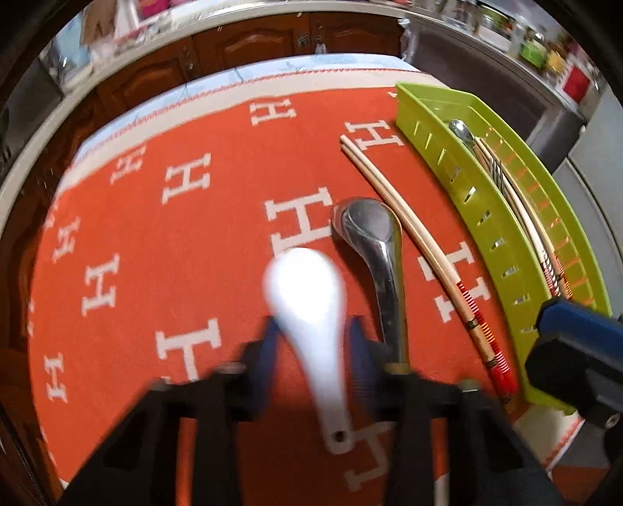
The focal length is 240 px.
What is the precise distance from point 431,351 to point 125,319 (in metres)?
0.20

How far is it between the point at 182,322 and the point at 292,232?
9.1cm

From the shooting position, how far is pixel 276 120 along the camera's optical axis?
0.682ft

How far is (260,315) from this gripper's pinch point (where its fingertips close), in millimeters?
29

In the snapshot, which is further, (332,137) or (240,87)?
(240,87)

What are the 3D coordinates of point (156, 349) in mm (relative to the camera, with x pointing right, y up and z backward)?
(-98, -54, -122)

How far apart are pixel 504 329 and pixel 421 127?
0.568 ft

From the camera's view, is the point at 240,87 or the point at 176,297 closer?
the point at 176,297

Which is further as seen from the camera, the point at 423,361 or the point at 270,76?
the point at 270,76

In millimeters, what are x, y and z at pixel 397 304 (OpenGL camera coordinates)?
(45, -21, -116)

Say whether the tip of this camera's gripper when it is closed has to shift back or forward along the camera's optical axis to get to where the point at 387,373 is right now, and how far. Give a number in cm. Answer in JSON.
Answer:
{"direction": "back", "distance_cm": 5.4}

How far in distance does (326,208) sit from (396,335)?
9.5 centimetres

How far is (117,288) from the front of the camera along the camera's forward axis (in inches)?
5.46

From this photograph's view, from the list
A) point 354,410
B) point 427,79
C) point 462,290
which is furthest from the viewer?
point 427,79

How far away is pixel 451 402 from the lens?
0.201 ft

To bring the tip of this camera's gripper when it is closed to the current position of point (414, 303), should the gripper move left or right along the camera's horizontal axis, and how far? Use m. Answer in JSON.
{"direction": "right", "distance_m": 0.063}

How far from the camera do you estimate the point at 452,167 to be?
147 mm

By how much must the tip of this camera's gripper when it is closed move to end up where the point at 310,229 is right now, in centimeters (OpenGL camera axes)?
(0.1, 5.7, -2.4)

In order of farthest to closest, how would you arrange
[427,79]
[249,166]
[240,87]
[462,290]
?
[427,79] → [240,87] → [249,166] → [462,290]

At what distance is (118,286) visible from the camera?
139 mm

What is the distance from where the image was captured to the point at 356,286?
0.14m

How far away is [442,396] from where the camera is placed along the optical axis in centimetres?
6.4

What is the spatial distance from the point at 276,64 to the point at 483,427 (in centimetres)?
47.6

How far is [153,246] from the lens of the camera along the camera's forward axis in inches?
5.99

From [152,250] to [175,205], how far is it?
0.135 ft

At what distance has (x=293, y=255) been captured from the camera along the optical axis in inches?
5.62

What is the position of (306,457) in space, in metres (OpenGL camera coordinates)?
(-0.002, -0.104, -0.098)
